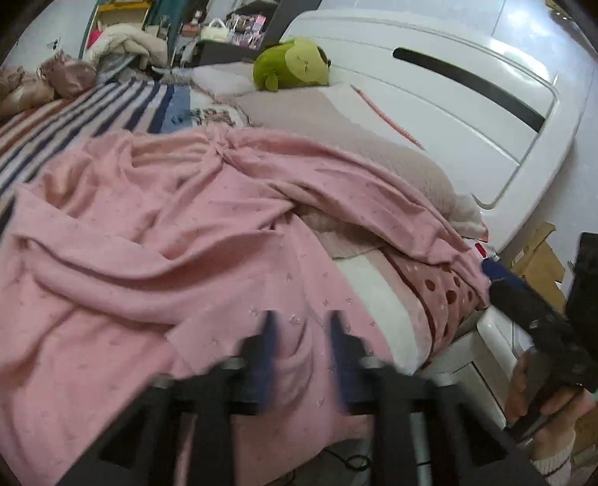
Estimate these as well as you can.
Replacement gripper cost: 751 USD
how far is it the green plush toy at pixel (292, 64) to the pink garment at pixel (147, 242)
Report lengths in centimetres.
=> approximately 69.9 cm
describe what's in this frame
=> A bed with rumpled pink fabric spread across it, seen past dark gripper jaws, with pillows, a green plush toy and a white headboard behind, and a hand holding a black device at the right.
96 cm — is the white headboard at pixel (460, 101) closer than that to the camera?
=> yes
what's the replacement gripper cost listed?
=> The replacement gripper costs 751 USD.
